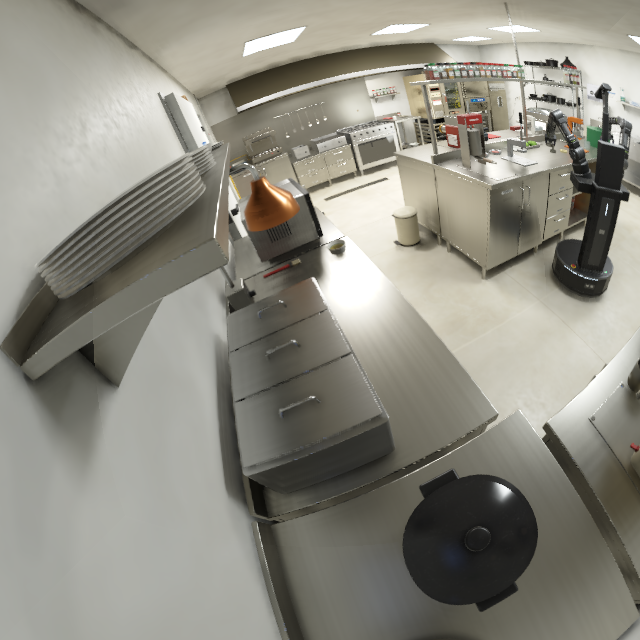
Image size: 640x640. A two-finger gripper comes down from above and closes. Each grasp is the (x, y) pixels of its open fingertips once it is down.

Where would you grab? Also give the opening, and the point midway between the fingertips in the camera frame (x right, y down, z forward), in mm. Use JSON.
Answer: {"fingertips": [[474, 521], [475, 556]], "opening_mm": 61, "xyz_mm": [247, 349, 320]}

